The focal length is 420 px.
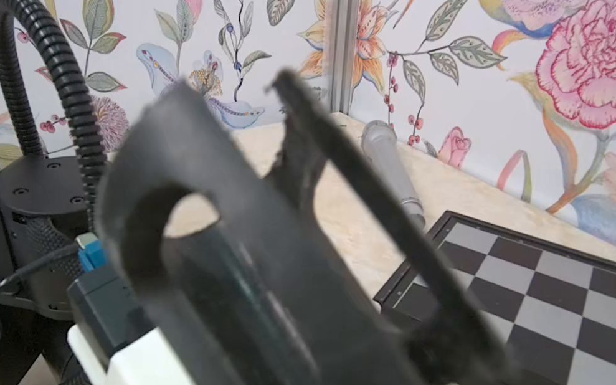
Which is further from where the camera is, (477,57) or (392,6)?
(392,6)

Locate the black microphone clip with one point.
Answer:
(267,304)

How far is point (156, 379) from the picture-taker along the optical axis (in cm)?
11.2

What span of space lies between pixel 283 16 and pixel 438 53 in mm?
260

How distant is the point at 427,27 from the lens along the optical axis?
0.644 meters

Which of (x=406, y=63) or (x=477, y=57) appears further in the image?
(x=406, y=63)

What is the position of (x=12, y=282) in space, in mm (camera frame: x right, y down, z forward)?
(-134, 38, 174)

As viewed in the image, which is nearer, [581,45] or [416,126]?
[581,45]

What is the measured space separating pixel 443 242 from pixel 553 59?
0.267 meters

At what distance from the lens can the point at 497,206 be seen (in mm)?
509

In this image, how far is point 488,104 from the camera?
58.1cm

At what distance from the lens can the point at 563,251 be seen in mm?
366

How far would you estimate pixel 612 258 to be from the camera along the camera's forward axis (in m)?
0.433

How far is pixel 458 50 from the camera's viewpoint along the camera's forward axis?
23.94 inches

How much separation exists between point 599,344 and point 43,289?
32.7 centimetres

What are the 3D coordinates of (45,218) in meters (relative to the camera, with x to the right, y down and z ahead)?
(-0.116, 0.011, 0.174)

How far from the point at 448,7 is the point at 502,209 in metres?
0.271

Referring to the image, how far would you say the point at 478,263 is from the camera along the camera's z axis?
1.147 ft
